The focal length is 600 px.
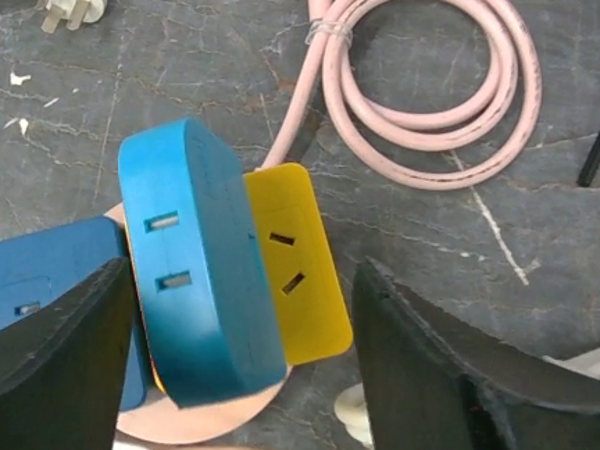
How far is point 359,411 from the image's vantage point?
224 mm

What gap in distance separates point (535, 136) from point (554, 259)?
0.180 feet

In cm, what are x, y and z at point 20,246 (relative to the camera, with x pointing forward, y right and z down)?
(18.0, -8.7, 0.7)

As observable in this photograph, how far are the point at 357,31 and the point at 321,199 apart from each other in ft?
0.276

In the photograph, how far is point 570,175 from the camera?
0.272 metres

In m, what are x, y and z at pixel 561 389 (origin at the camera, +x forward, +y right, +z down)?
(0.074, 0.031, 0.019)

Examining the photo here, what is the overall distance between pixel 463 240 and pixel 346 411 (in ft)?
0.299

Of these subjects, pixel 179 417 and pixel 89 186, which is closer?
pixel 179 417

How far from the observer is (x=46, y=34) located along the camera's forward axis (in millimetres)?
288

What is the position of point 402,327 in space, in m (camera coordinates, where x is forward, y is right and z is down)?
(0.102, 0.017, 0.017)

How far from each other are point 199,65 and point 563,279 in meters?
0.189

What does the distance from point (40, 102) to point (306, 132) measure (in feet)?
0.428

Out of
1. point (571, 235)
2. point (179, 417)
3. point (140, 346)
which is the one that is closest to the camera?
point (140, 346)

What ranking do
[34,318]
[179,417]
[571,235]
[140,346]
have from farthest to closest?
[571,235]
[179,417]
[140,346]
[34,318]

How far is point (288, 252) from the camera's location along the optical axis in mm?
178

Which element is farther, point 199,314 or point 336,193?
point 336,193

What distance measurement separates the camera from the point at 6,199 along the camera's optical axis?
0.273 meters

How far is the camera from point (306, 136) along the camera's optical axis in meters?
0.277

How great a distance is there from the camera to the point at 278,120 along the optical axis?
278mm

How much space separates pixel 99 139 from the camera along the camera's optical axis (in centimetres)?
27.7

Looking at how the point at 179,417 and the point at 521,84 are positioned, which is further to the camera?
the point at 521,84

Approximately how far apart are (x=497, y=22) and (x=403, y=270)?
120 millimetres

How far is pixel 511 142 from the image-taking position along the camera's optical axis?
269 mm
